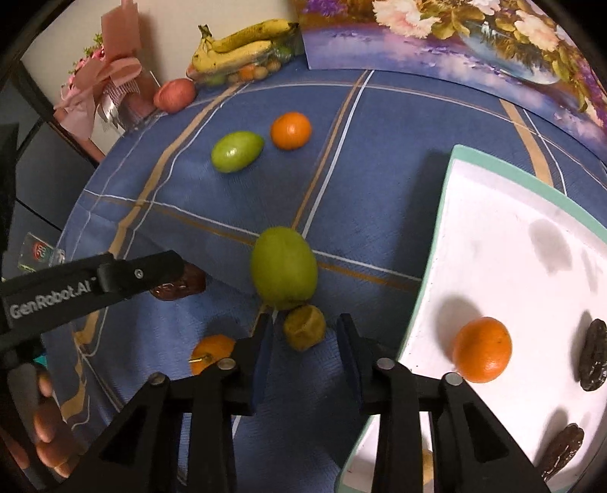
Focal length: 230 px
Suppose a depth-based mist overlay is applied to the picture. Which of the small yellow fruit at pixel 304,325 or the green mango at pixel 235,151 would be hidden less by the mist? The small yellow fruit
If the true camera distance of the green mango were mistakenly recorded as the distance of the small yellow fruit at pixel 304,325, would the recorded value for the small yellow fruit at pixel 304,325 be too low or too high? Too high
